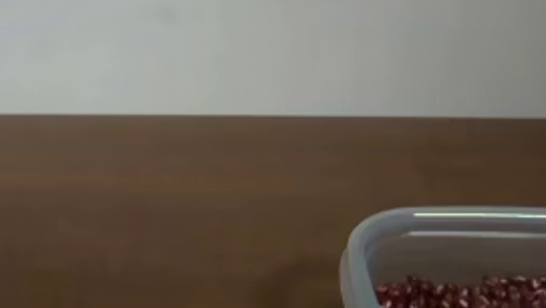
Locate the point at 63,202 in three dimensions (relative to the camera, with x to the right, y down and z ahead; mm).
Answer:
(-157, 36, 473)

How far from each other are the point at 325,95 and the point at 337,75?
2.1 centimetres

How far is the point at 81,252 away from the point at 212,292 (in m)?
0.096

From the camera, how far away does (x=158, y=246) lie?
16.88 inches

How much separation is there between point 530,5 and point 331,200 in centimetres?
24.7

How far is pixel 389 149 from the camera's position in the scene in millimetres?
573

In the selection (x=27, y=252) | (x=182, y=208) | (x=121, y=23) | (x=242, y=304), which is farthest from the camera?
(x=121, y=23)

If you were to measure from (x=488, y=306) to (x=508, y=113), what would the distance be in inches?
13.57

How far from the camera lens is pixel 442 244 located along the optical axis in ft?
1.116

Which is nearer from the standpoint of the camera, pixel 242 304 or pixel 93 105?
pixel 242 304

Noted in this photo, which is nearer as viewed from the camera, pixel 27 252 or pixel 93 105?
pixel 27 252

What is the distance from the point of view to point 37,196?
48.0cm

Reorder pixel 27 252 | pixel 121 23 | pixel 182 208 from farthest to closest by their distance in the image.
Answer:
pixel 121 23
pixel 182 208
pixel 27 252

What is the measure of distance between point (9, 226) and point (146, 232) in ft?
0.329

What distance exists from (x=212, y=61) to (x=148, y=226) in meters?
0.207

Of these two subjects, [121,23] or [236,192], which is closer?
[236,192]

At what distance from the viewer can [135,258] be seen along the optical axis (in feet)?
1.361

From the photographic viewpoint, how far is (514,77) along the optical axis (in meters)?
0.626

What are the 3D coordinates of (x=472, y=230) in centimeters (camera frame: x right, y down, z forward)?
(9.2, 3.7, 34.1)

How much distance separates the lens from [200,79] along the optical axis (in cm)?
61.3

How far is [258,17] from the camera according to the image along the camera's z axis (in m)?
0.590

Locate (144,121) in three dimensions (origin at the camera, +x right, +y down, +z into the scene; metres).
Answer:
(-0.122, -0.031, 0.609)

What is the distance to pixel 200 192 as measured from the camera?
496 mm
